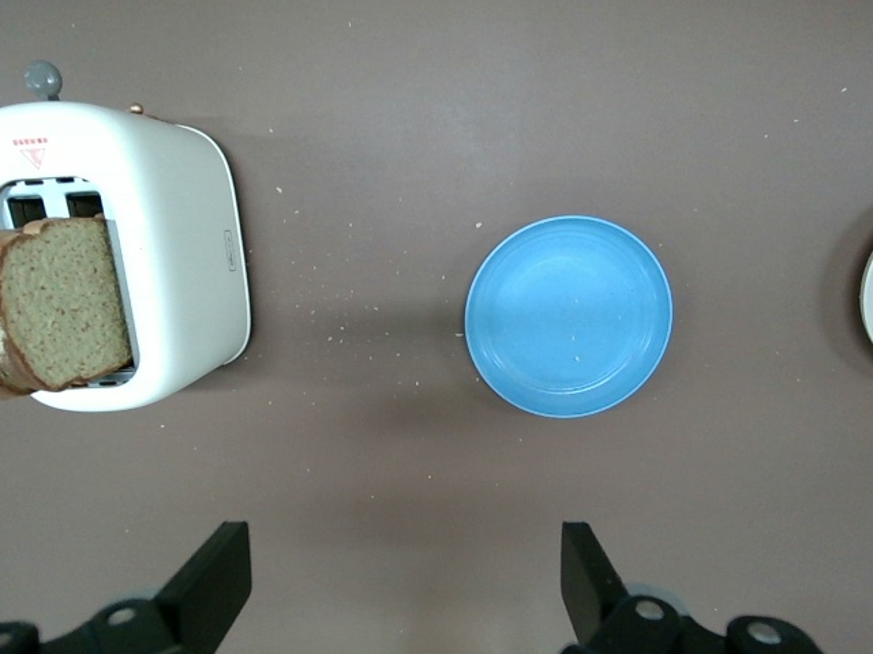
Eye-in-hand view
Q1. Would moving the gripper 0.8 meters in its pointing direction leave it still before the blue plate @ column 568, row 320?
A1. no

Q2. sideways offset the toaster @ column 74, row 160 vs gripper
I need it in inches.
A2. Should be 9.3 inches left.

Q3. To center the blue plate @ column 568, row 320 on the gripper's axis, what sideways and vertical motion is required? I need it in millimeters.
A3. It's 136 millimeters right and 43 millimeters up.

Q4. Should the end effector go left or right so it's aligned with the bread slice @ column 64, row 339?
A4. Left.

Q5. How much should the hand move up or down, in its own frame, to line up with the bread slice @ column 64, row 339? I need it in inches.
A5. It's 1.7 inches up.

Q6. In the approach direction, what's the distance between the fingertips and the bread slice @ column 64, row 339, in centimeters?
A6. About 17.9 centimeters.

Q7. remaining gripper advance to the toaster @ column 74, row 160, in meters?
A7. The toaster @ column 74, row 160 is 0.201 meters ahead.

